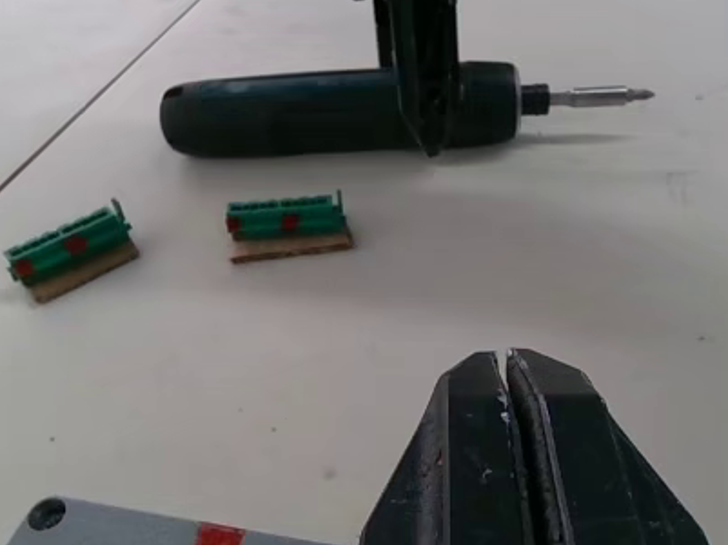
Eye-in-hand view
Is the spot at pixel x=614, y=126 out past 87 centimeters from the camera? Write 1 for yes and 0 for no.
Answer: 0
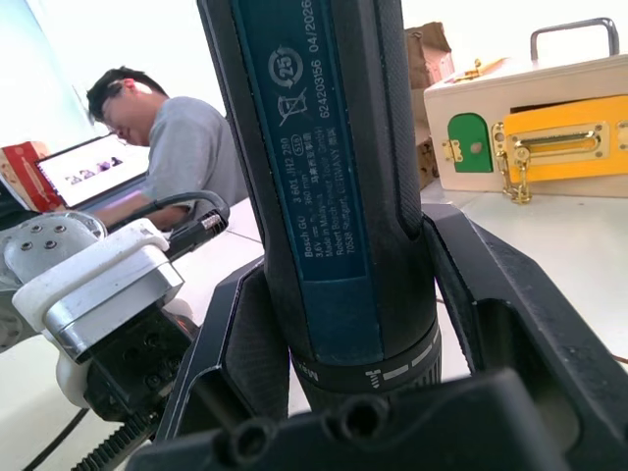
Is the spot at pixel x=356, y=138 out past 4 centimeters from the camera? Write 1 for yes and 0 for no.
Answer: 1
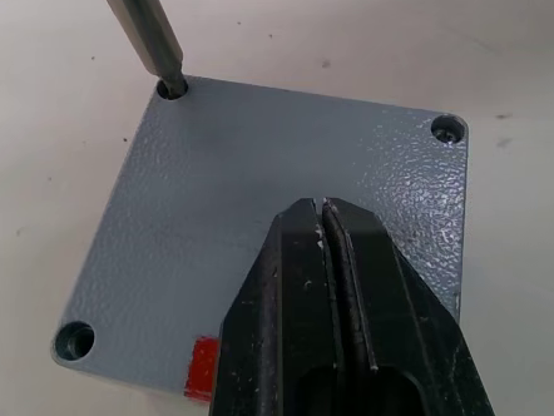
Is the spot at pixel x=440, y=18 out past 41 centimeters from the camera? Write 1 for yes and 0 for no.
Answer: 0
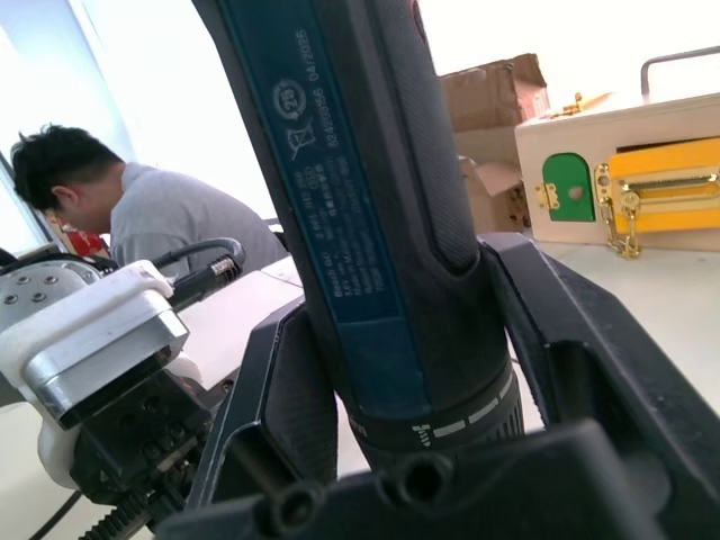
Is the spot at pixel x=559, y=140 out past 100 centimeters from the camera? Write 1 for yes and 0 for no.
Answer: 0
